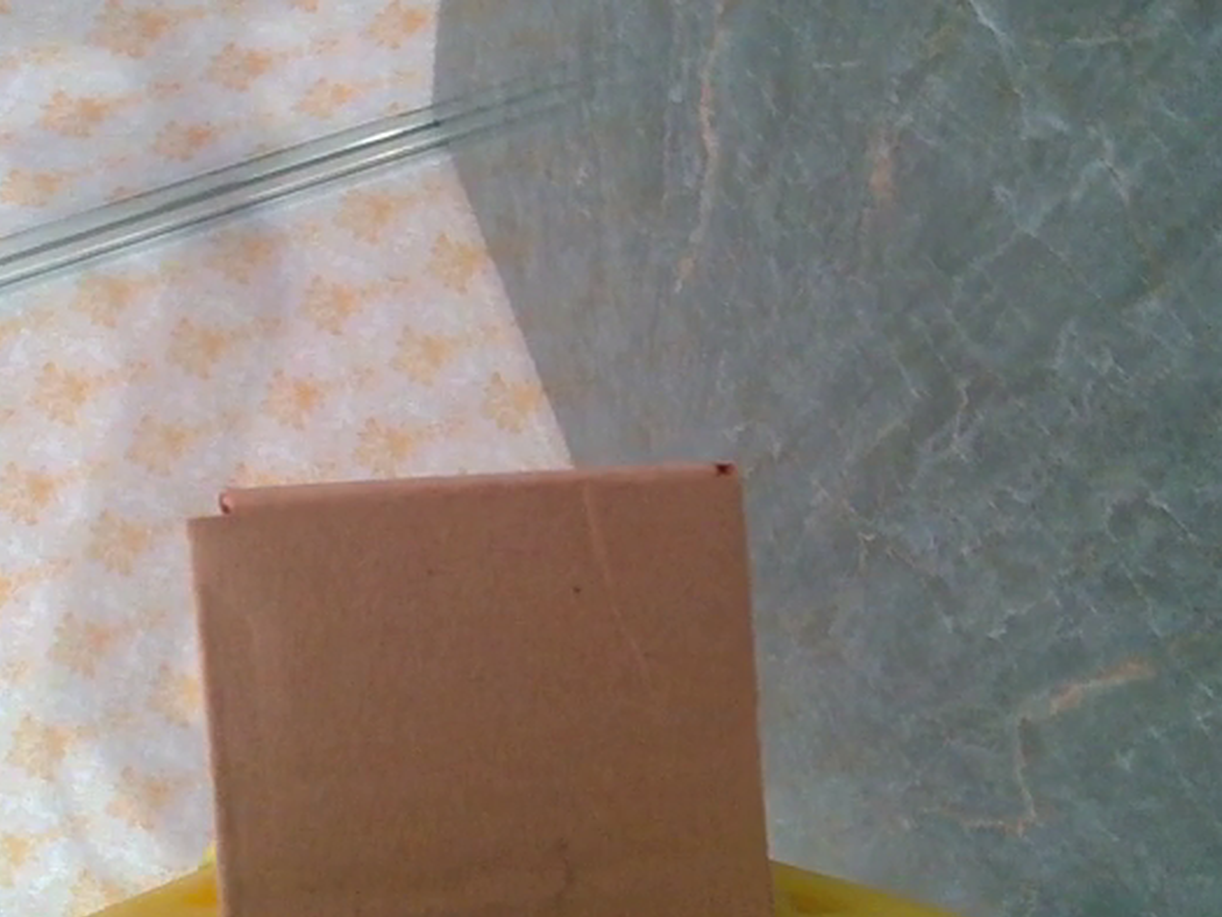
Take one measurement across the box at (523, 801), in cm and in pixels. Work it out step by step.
True size ≈ 3.9 cm
Edge pixels: (218, 824), (761, 784)
Size in the image = √((761 - 218)² + (824 - 784)²) = 544 px
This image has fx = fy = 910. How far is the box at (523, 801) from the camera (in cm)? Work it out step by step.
Depth = focal length · true size / size in the image = 910 · 3.9 / 544 = 6.5 cm
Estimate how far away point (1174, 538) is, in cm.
23.2
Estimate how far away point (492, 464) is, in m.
0.849
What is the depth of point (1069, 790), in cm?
31.2
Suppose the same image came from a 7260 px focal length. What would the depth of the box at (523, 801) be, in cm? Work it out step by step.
Depth = focal length · true size / size in the image = 7260 · 3.9 / 544 = 52.0 cm
